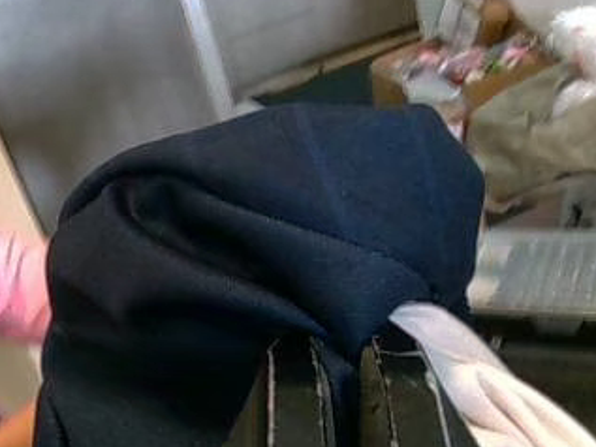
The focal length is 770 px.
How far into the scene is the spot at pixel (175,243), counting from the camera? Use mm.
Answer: ~109 mm
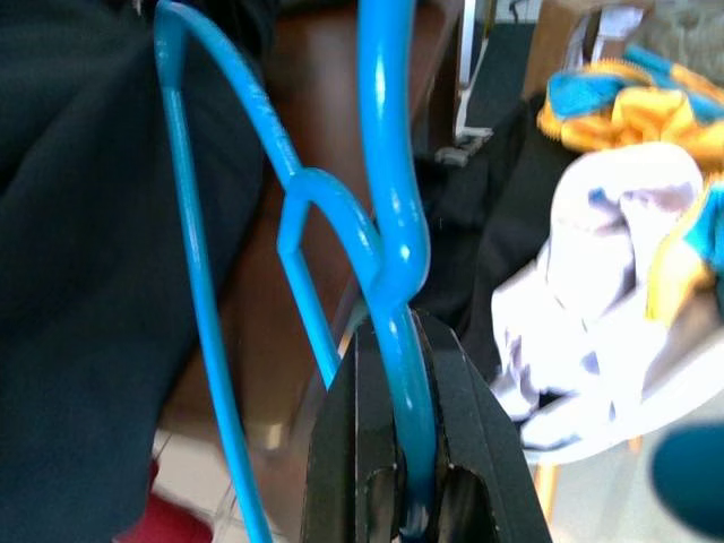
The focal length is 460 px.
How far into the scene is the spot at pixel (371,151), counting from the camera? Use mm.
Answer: ~62 mm
